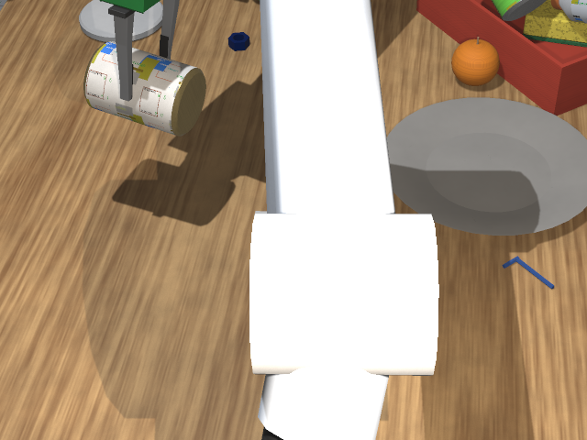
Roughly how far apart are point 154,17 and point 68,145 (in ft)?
0.93

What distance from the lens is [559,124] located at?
4.219 ft

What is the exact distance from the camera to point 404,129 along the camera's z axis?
1287mm

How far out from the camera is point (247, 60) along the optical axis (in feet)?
4.71

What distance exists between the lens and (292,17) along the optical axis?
58.1cm

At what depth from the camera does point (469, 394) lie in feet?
3.30

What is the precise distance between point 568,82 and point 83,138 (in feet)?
1.99

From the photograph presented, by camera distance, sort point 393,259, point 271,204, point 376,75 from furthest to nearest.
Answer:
point 271,204 > point 376,75 > point 393,259

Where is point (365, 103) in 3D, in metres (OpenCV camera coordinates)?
(0.038, -0.061, 0.552)

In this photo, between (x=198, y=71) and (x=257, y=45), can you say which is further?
(x=257, y=45)

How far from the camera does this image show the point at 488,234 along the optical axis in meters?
1.14

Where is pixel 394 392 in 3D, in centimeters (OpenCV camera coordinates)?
(9.7, 16.6, 101.0)

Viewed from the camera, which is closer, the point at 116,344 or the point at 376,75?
the point at 376,75

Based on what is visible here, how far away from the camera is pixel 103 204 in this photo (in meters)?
1.22

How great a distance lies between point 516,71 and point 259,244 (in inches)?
36.88

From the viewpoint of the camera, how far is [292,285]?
1.589 feet

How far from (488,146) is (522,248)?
0.577 feet
